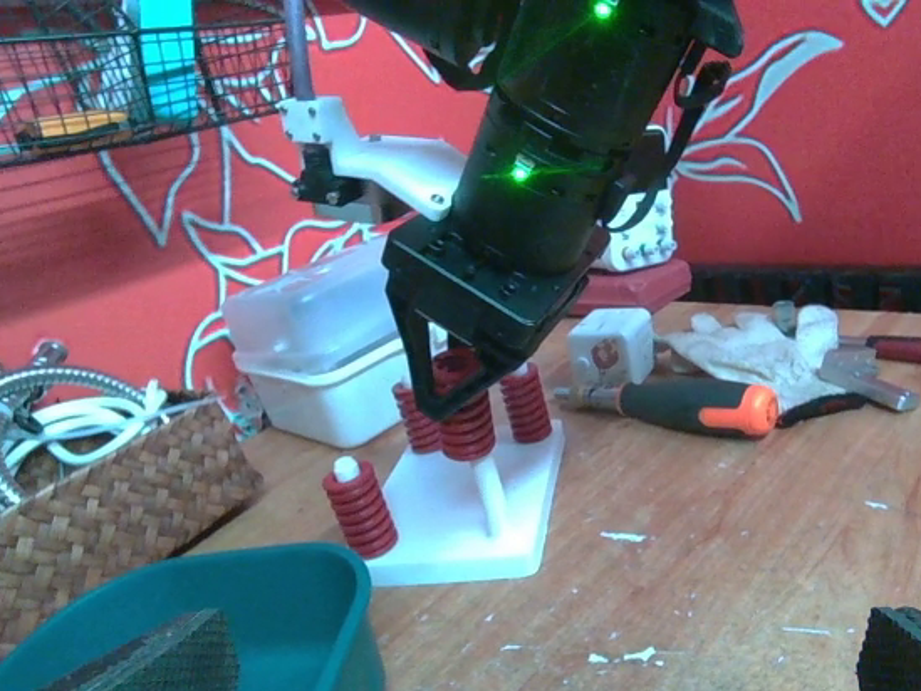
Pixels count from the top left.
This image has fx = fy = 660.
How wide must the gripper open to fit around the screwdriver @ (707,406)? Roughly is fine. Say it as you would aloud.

Three centimetres

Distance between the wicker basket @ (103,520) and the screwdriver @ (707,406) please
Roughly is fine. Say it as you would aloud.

Thirty-nine centimetres

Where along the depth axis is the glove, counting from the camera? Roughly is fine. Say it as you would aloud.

Fifty-three centimetres

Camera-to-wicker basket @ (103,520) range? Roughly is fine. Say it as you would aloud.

Forty centimetres

